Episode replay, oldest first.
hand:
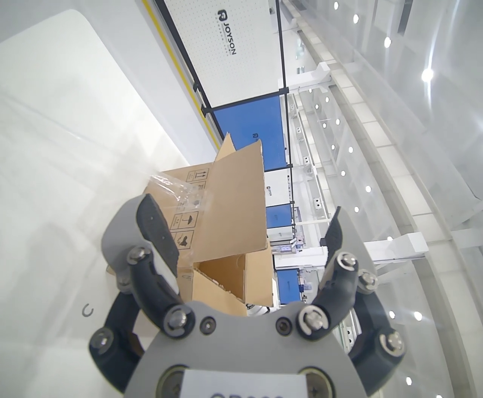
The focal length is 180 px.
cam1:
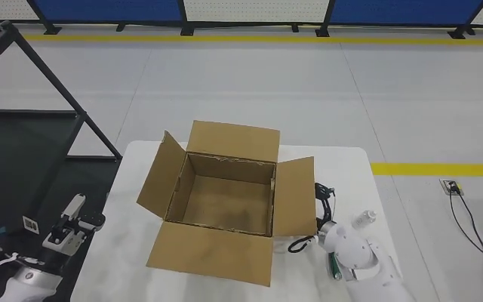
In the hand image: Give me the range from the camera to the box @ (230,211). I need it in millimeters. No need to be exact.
268 millimetres
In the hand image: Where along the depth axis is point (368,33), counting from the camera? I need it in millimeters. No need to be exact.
4681 millimetres
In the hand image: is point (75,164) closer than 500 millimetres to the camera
yes
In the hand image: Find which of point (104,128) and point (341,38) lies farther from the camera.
point (341,38)
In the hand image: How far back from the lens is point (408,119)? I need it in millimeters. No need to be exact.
4245 millimetres
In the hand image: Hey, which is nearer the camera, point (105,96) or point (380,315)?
point (380,315)
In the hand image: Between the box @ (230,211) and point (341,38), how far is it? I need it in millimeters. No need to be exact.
8462 millimetres
